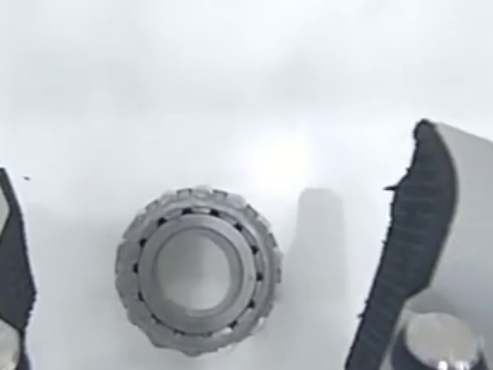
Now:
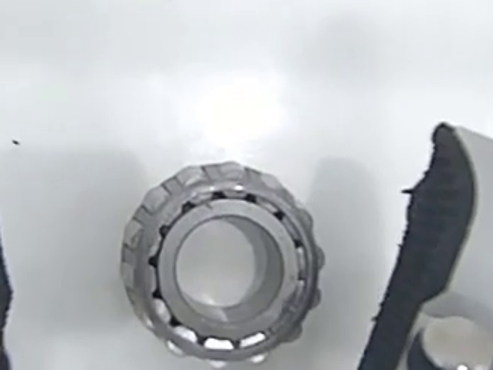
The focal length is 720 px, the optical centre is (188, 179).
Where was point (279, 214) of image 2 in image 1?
[238, 226]
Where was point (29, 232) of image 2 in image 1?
[40, 254]
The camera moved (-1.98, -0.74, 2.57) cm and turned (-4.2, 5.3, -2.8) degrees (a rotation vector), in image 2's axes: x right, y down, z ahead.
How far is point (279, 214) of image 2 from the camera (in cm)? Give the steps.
Same point in image 1: (238, 226)
Lens distortion: small
With the camera's turn undone = (238, 226) rotated by (4.2, -5.3, 2.8) degrees = (170, 174)
Parallax in x = 170 - 279 = -109 px
Pixels from centre = 170 - 188 = -18 px
Depth = (focal length * move right - pixels from centre * move ahead) / parallax = (720 * (-1.98) - (-18) * 2.57) / (-109) = (-1425.6 - (-46.26)) / (-109) = -1379.34 / (-109) = 12.7 cm
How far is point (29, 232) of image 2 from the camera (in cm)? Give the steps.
Same point in image 1: (40, 254)
Lens distortion: small
With the camera's turn undone = (40, 254) rotated by (4.2, -5.3, 2.8) degrees = (-32, 193)
Parallax in x = -32 - 29 = -61 px
Pixels from centre = -32 - 188 = -220 px
Depth = (focal length * move right - pixels from centre * move ahead) / parallax = (720 * (-1.98) - (-220) * 2.57) / (-61) = (-1425.6 - (-565.4)) / (-61) = -860.2 / (-61) = 14.1 cm
